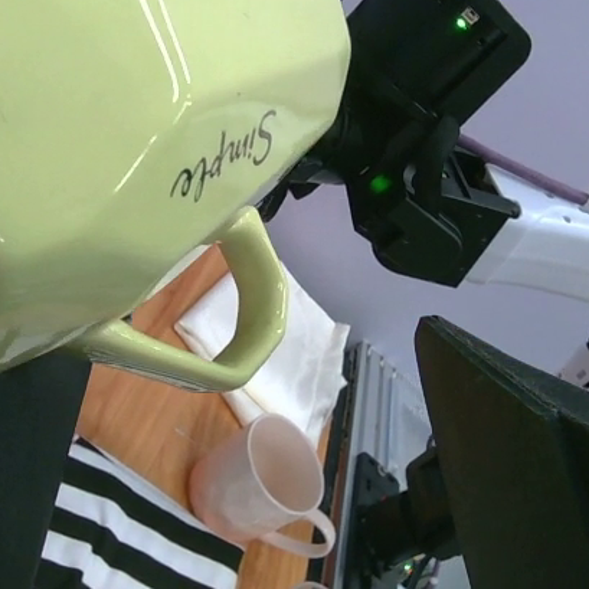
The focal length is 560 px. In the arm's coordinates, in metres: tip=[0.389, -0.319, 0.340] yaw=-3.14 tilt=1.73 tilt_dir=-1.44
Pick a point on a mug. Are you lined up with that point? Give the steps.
Mug: at (258, 484)
Spot straight below the gripper: (253, 318)
Offset right in the image ≈ 0.194 m
Offset up in the image ≈ 0.125 m (measured in the arm's xy plane; from this camera angle, the point appears below the landing spot)
Image right, in the arm's axes = (cos(yaw), sin(yaw)) = (cos(-3.14), sin(-3.14)) = (-1.000, -0.002)
Image up, in the arm's axes = (-sin(yaw), cos(yaw)) = (0.002, -1.000)
Move = offset right × image right + offset up × image up = 0.194 × (-1.000, -0.002) + 0.125 × (0.002, -1.000) = (-0.194, -0.125) m
New position = tip + move = (0.389, -0.319) + (-0.194, -0.125) = (0.195, -0.444) m
Length of the move = √((-0.194)² + (-0.125)²) = 0.231 m
Lined up (within 0.02 m)? 0.231 ≥ 0.02, so no
